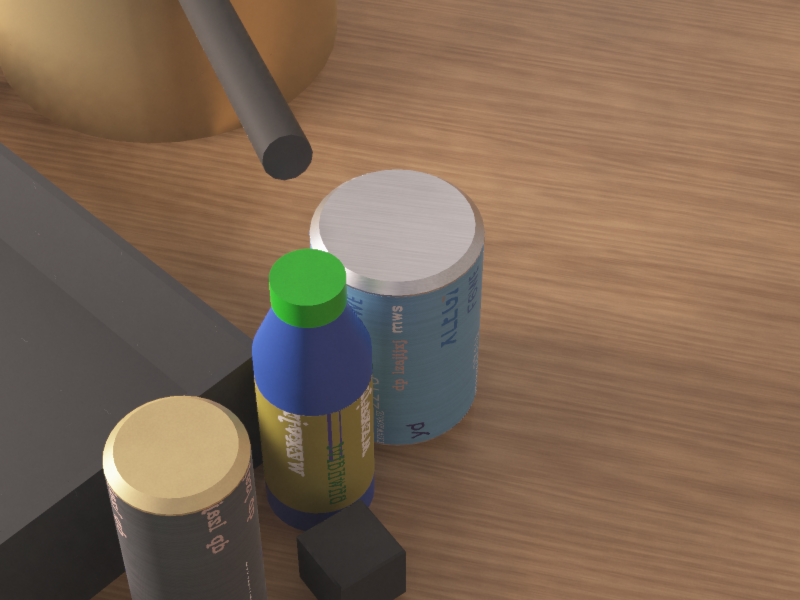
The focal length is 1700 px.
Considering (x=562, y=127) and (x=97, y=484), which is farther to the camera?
(x=562, y=127)

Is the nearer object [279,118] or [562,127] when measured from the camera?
[279,118]

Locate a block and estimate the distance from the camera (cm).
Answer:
(352, 557), 69.9 cm

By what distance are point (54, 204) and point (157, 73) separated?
12.1cm

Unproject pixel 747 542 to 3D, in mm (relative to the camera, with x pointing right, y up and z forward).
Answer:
(151, -106, 742)

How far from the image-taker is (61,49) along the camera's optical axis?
2.863 ft

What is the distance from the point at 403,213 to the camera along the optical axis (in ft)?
2.37

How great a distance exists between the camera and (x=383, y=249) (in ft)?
2.32

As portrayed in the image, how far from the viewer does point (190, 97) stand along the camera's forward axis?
0.89m

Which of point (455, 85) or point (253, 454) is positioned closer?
point (253, 454)

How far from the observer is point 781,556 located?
0.74 m

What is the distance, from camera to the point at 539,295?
839 millimetres

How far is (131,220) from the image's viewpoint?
34.37 inches

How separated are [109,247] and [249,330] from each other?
0.09 meters

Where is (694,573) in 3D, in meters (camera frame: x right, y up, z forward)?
(0.126, -0.117, 0.732)

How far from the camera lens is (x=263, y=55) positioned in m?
0.89

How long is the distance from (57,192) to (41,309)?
0.07 metres

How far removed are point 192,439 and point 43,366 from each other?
215 millimetres
